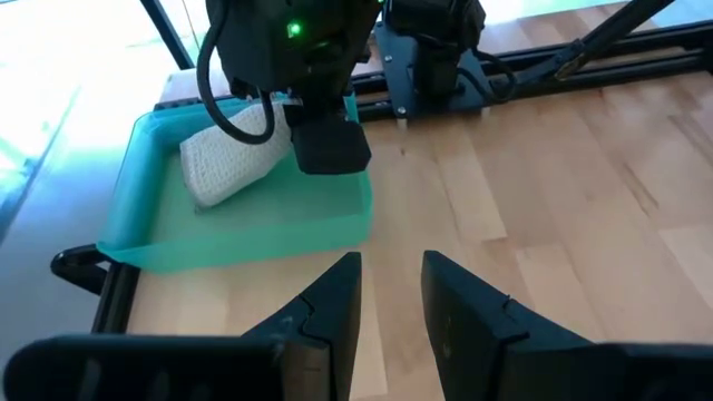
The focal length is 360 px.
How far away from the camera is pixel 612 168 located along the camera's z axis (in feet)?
1.268

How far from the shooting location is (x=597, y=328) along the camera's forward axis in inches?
11.75

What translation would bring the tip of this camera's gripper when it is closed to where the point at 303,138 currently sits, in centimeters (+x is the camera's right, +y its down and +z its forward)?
(-5.2, -6.9, 16.3)

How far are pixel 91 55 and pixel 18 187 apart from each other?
3.306 ft

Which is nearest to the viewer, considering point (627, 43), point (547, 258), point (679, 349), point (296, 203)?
point (679, 349)

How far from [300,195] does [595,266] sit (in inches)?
11.81

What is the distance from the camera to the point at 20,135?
1.865 metres

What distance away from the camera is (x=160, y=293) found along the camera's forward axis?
353 mm

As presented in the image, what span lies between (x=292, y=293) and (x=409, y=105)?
0.841 feet

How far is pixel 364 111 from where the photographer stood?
44.8 cm

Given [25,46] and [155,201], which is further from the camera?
[25,46]

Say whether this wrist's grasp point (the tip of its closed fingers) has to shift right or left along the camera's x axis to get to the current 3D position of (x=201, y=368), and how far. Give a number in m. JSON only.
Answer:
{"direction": "left", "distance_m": 0.026}

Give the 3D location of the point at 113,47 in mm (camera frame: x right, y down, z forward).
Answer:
(-1607, -1024, 2324)

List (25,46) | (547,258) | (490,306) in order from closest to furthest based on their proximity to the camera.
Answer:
(490,306), (547,258), (25,46)

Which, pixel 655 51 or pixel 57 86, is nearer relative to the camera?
pixel 655 51

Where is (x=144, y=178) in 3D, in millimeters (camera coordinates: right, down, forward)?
(-241, -29, 401)

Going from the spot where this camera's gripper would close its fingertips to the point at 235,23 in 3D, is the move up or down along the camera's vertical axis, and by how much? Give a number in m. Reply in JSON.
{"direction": "up", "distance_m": 0.125}

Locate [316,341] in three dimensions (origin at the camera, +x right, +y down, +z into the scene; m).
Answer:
(-0.007, 0.021, 0.055)

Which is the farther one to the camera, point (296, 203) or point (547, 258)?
point (296, 203)

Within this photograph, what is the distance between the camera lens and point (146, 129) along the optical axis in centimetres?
42.7

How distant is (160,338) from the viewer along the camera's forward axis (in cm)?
3.5

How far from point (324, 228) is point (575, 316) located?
231 millimetres

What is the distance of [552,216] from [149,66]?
97.72 inches

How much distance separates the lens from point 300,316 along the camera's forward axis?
0.064 meters

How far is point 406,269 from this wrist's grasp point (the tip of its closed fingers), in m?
0.243

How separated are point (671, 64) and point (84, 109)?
8.275ft

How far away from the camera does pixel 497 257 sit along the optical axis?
1.128 ft
